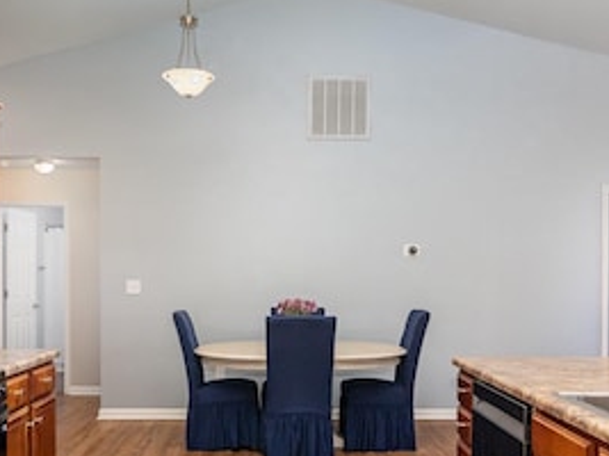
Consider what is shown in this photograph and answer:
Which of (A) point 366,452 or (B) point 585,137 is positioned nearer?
(A) point 366,452

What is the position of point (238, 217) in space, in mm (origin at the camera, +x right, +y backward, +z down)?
(-581, -5829, -72)

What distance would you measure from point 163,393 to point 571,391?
13.5 ft

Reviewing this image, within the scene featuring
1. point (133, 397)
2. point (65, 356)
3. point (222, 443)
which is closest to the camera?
point (222, 443)

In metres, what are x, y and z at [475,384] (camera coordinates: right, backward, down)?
(0.69, -2.81, 0.65)

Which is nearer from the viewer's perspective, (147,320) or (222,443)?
(222,443)

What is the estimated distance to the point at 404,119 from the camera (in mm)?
6038

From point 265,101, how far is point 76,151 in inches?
65.8

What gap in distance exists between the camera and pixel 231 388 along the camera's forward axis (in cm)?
471

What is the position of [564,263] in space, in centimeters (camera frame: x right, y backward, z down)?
(219, -601, 32)

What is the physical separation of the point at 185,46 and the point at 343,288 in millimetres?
2450

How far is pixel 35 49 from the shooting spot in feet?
18.4

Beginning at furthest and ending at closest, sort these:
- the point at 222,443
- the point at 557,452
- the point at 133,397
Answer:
the point at 133,397, the point at 222,443, the point at 557,452

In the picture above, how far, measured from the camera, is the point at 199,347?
4970mm

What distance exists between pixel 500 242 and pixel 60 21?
157 inches

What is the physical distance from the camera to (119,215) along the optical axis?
226 inches

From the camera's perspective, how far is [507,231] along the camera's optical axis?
6.03 meters

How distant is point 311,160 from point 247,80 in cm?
87

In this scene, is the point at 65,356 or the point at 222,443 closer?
the point at 222,443

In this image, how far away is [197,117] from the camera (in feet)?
19.2

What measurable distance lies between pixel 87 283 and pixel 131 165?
171 centimetres

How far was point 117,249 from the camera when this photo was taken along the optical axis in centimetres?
571

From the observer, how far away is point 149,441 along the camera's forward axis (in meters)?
4.92
